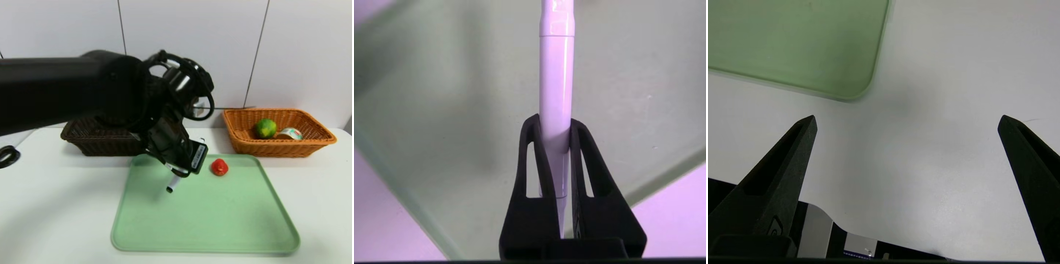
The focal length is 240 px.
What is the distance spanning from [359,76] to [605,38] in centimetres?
22.2

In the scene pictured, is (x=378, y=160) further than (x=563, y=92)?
Yes

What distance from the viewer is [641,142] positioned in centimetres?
22.7

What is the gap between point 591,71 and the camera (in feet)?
0.707

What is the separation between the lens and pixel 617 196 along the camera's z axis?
8.3 cm

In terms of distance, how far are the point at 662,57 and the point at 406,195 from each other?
277 millimetres

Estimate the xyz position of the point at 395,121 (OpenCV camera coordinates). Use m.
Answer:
(-0.122, -0.010, 0.219)

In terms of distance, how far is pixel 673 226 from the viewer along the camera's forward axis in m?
0.245

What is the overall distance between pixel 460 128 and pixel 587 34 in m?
0.144

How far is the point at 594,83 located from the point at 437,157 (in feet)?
0.533

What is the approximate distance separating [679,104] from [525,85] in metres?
0.149

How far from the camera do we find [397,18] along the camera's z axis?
0.204 m

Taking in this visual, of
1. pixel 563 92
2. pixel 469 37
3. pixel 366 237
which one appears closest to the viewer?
pixel 563 92

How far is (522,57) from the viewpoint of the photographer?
213mm

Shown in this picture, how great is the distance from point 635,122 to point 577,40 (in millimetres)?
94

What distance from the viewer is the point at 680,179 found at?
0.774 feet

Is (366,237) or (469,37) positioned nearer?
(469,37)

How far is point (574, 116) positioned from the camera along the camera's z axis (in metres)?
0.222

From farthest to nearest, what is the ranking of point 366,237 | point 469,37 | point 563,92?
point 366,237 → point 469,37 → point 563,92

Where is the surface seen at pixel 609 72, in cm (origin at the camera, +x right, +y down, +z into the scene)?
(7.3, -5.5, 21.6)

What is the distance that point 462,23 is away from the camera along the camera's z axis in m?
0.207

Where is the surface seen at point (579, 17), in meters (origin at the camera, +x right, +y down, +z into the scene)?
(0.044, -0.102, 0.208)

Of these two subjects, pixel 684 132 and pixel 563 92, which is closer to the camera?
pixel 563 92
